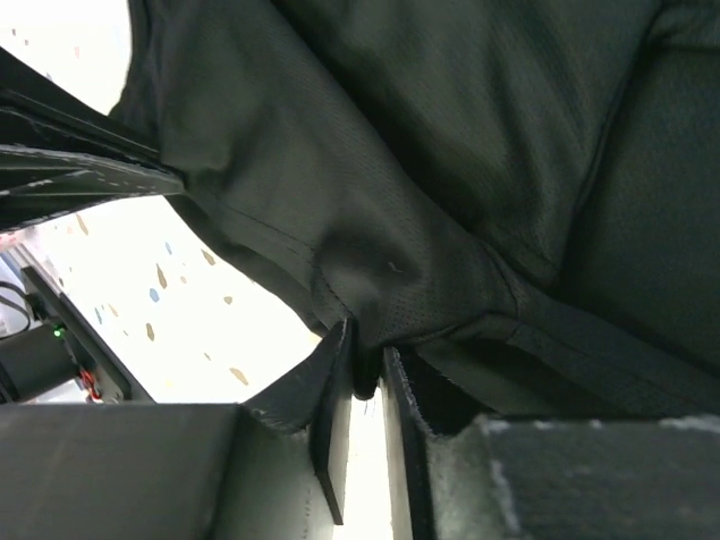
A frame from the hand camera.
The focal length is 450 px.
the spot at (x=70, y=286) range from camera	43 cm
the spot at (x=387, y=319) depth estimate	13 cm
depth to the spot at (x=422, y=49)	12 cm
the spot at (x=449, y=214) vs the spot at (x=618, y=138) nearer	the spot at (x=618, y=138)
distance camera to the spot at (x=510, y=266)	12 cm
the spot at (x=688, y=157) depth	9 cm
